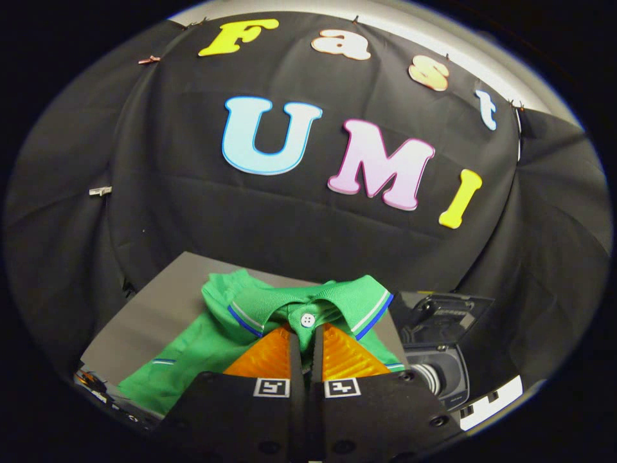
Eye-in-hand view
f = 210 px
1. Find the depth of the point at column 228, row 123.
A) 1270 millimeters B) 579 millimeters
B
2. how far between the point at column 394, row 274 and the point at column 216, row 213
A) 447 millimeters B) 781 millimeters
B
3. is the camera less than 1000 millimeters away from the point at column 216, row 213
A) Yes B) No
A
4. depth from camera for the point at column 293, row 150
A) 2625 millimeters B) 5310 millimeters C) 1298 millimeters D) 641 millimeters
D
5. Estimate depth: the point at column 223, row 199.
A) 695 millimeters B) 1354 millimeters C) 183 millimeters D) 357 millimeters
A
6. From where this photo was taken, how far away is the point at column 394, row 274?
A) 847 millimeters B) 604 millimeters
A
